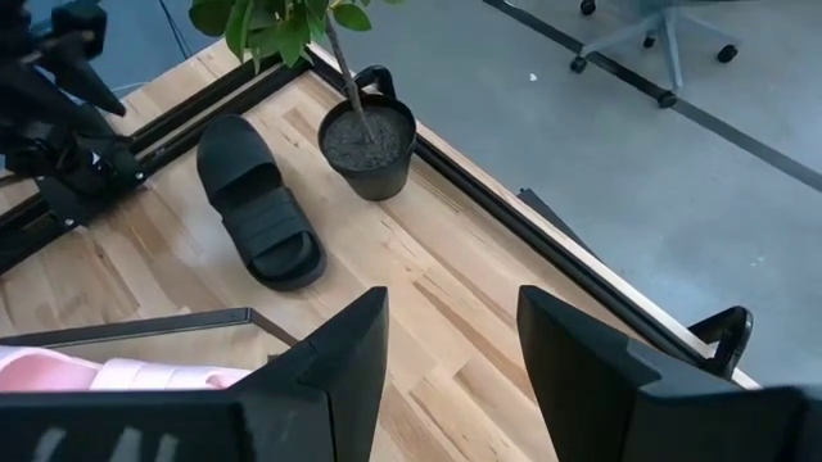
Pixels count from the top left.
Reading the image from left to right, which do you come to first, the black slide at pixel (x=266, y=223) or the pink slide at pixel (x=39, y=370)?
=> the pink slide
Suppose the pink slide at pixel (x=39, y=370) leans over sideways onto the black slide at pixel (x=266, y=223). Which side of the pink slide at pixel (x=39, y=370) should be propped, right or left, camera's view?
=> right
First claim: the pink slide at pixel (x=39, y=370) is closer to the camera than the black slide at pixel (x=266, y=223). Second claim: the black slide at pixel (x=266, y=223) is closer to the camera than the pink slide at pixel (x=39, y=370). Which should be rejected, the first claim or the second claim?
=> the second claim
